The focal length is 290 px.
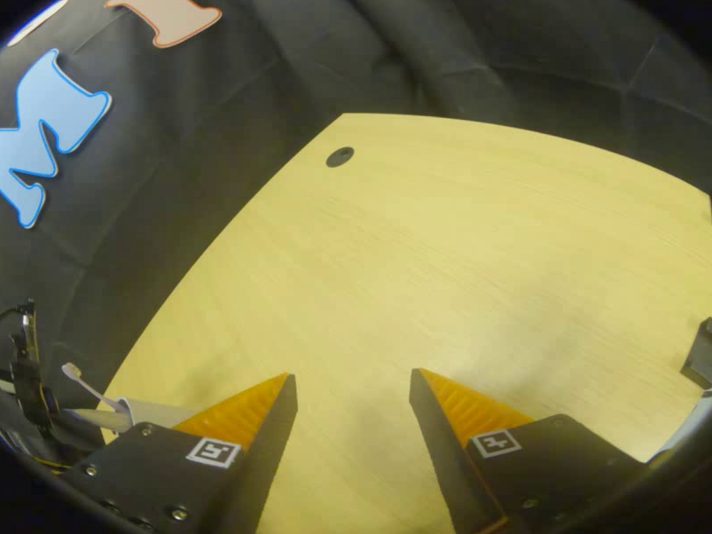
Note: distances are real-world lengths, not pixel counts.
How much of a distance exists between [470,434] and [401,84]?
3.047 feet

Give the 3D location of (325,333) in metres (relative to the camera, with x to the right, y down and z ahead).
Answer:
(-0.034, 0.087, 0.313)

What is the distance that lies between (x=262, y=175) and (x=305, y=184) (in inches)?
8.05

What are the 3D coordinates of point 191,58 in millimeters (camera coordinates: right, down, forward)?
(-344, -498, 364)

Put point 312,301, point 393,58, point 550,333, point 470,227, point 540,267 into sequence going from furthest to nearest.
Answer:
point 393,58
point 312,301
point 470,227
point 540,267
point 550,333

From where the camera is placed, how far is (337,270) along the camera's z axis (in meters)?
0.357

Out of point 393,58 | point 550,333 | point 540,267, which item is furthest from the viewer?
point 393,58

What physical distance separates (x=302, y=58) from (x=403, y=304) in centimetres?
71.1

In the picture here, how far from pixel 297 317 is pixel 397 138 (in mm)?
376

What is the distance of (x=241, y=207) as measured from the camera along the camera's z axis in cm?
64.3

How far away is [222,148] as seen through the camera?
54.1 centimetres

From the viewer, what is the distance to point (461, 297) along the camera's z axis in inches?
10.25

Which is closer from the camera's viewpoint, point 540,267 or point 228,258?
point 540,267

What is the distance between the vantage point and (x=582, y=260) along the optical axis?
21.0 cm

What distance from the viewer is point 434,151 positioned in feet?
1.283

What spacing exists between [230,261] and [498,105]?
0.819m

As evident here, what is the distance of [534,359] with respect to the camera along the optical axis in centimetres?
19.5

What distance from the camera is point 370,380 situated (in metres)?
0.259

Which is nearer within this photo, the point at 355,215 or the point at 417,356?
the point at 417,356

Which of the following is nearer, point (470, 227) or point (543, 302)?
point (543, 302)

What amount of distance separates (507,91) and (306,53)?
549 millimetres

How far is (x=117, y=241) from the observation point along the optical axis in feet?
1.494

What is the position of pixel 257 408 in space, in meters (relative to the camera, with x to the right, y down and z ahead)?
(-0.042, 0.070, 0.104)
